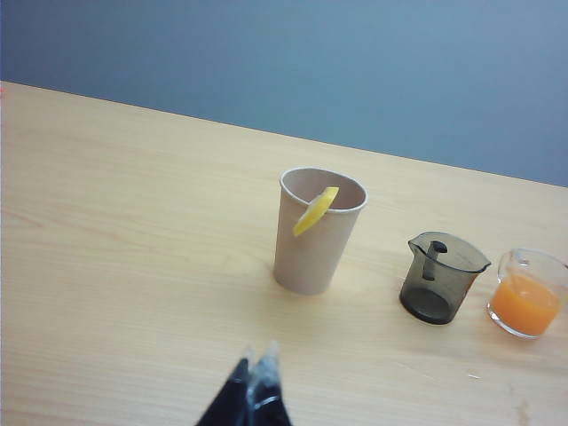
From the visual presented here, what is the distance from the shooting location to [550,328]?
376 millimetres

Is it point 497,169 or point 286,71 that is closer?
point 286,71

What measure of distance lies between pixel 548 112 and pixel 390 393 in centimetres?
61.2

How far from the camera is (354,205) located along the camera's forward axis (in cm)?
34.3

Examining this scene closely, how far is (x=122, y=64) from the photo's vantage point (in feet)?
2.18

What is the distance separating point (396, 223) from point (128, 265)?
1.031 feet

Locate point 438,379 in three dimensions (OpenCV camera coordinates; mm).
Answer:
(109, 122, 299)

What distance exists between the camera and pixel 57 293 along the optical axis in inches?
11.85

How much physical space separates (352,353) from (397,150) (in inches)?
19.34

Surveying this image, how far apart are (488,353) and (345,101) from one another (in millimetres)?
468

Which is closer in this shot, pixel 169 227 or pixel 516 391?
pixel 516 391

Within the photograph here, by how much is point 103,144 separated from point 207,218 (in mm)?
220

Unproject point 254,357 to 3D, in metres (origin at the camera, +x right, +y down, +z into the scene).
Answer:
(-0.026, 0.101, 0.284)

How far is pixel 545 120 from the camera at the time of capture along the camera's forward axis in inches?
26.88

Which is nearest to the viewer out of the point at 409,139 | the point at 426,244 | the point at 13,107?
the point at 426,244

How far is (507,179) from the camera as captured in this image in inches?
28.31

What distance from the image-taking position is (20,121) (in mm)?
554

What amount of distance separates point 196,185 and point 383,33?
38.1 centimetres

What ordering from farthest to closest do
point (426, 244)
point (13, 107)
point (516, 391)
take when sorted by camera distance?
point (13, 107) → point (426, 244) → point (516, 391)

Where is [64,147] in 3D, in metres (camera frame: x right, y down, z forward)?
(-0.285, -0.083, 0.509)

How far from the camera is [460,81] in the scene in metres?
0.66

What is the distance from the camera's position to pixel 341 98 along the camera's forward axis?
0.68m

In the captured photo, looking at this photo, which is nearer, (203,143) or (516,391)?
(516,391)
